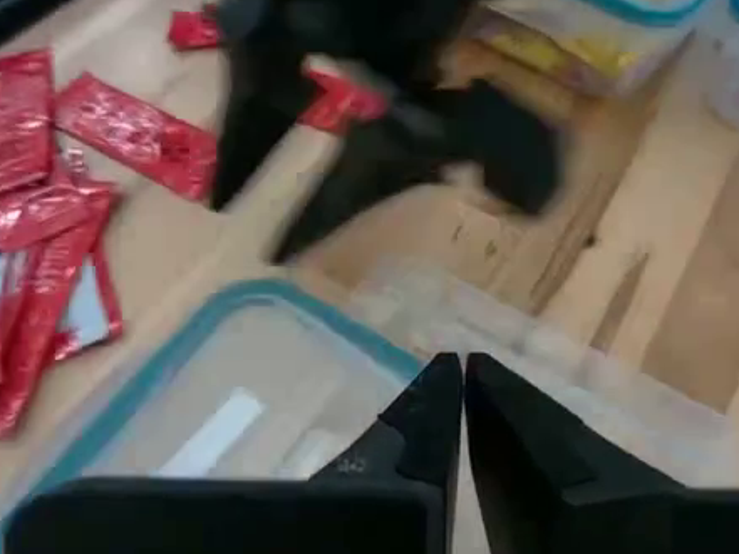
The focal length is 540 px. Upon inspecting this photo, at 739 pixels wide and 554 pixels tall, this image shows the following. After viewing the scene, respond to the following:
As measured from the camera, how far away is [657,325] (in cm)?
27.8

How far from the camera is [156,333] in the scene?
30.0 centimetres

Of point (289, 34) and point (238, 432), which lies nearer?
point (289, 34)

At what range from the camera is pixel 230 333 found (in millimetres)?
296

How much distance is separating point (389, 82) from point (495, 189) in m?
0.061

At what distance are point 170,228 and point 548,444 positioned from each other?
0.311 m

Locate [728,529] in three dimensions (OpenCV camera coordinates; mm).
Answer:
(23, 16, 32)

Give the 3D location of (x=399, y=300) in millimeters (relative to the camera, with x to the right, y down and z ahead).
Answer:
(17, 13, 299)

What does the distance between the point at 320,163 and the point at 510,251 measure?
135 millimetres

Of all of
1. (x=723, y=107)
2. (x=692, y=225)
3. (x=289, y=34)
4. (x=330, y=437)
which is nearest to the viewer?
(x=289, y=34)

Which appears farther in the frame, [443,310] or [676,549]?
[443,310]

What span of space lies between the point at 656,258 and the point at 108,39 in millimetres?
433

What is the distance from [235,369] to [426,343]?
0.099m

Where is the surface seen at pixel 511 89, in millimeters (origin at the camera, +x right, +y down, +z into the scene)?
(101, -133, 380)

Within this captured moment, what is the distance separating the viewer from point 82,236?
32.8 cm

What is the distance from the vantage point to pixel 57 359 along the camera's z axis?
0.293 m

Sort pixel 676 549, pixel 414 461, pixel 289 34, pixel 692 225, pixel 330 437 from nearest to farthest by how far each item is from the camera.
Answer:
pixel 676 549, pixel 414 461, pixel 289 34, pixel 330 437, pixel 692 225

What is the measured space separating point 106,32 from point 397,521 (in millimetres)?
508

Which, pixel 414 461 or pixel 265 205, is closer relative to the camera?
pixel 414 461

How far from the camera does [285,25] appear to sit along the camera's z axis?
222 millimetres

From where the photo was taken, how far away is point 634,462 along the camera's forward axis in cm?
6.2

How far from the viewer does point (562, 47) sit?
1.143ft

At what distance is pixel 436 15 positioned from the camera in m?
0.185
